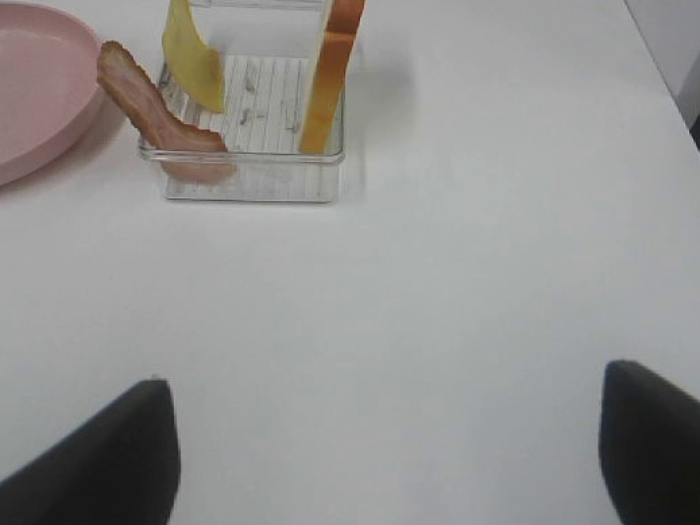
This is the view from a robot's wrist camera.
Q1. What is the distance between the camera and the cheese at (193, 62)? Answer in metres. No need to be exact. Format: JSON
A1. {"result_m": 0.52}

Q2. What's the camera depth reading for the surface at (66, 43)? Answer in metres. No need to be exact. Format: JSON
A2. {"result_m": 0.55}

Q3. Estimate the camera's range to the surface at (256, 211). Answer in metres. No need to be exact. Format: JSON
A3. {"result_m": 0.46}

